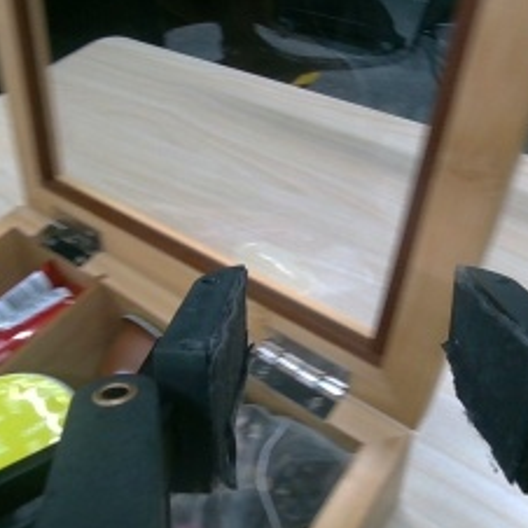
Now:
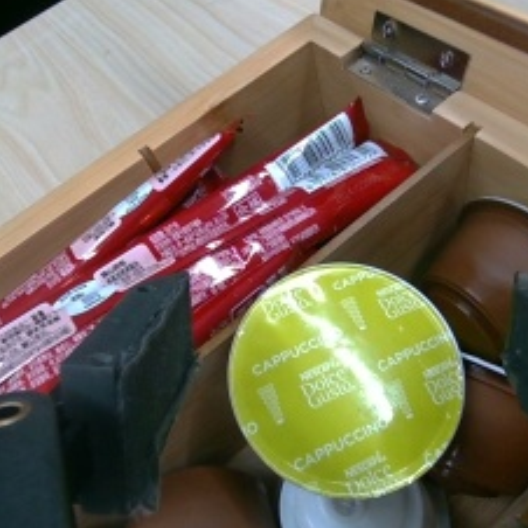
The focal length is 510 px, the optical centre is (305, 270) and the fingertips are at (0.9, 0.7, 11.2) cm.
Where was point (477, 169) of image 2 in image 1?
[114, 300]
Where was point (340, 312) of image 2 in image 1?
out of view
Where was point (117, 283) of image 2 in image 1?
out of view
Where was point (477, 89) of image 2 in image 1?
[109, 251]
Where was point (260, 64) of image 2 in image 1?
out of view
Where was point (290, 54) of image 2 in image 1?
out of view
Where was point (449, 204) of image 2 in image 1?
[108, 322]
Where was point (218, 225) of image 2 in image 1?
out of view
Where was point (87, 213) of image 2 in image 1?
out of view
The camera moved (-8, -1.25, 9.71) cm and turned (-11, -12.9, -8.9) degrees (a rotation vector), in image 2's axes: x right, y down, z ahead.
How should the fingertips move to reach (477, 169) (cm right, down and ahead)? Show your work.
Match in image 1: (114, 300)
Lens distortion: small
Without the rotation = (114, 300) rotated by (11, 12.9, 8.9) degrees = (240, 183)
Parallax in x = 240 - 477 = -237 px
Pixels from centre = 240 - 305 = -65 px
Depth = (focal length * move right - pixels from centre * move ahead) / parallax = (510 * (-8) - (-65) * 9.71) / (-237) = (-4080 - (-631.15)) / (-237) = -3448.85 / (-237) = 14.6 cm
Right of the camera = (x - centre x) * depth / focal length = (477 - 305) * 14.6 / 510 = 4.9 cm
Down from the camera = (y - centre y) * depth / focal length = (169 - 270) * 14.6 / 510 = -2.9 cm
From the fingertips = (right, down, depth) - fingertips = (4.9, -2.9, 14.6) - (0.9, 0.7, 11.2) = (4.0, -3.6, 3.4) cm
Between the fingers? no
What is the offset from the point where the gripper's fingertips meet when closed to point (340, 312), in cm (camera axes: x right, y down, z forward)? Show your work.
Match in image 1: out of view, so can't triangulate
Depth by eye ~ 11.9 cm
Right of the camera = (x - centre x) * depth / focal length = (340 - 305) * 11.9 / 510 = 0.8 cm
Down from the camera = (y - centre y) * depth / focal length = (312 - 270) * 11.9 / 510 = 1.0 cm
From the fingertips = (right, down, depth) - fingertips = (0.8, 1.0, 11.9) - (0.9, 0.7, 11.2) = (-0.1, 0.3, 0.7) cm
Between the fingers? maybe
